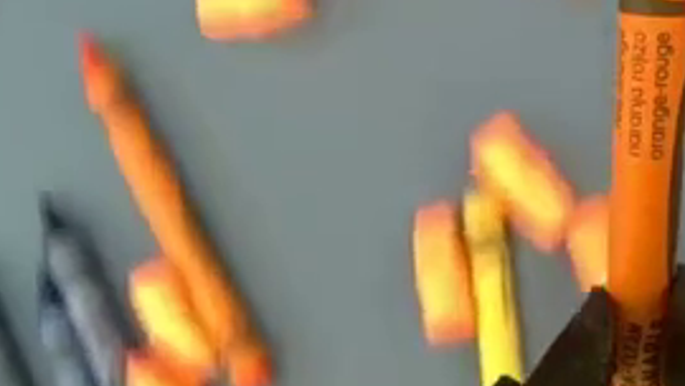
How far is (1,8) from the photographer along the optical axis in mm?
221

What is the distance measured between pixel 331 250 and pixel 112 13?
79mm

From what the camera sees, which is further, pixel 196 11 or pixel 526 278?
pixel 196 11

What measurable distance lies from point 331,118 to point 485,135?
0.04m

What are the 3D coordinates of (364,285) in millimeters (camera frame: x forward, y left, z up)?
(184, -6, -20)

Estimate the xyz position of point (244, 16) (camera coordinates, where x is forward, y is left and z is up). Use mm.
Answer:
(191, 21, 39)

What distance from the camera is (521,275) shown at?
17.1 centimetres

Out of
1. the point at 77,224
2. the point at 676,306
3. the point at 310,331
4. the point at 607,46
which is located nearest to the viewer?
the point at 676,306

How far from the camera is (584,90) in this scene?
16.8 centimetres

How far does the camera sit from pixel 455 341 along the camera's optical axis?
17.6cm

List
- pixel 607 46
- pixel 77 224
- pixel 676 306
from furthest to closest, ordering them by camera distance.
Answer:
1. pixel 77 224
2. pixel 607 46
3. pixel 676 306

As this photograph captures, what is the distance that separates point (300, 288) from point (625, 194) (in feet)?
0.36

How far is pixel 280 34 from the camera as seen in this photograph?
19.4 cm

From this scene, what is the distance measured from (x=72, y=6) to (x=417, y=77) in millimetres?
88

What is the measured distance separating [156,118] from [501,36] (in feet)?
0.27

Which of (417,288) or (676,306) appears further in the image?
(417,288)

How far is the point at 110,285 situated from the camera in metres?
0.21

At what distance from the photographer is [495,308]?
166mm

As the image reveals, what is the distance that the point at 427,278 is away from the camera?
17.2cm

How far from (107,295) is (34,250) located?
24 millimetres

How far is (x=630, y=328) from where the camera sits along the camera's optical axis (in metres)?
0.09

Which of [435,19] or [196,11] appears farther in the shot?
[196,11]

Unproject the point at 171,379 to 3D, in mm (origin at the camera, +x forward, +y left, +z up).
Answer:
(194, 36, -41)
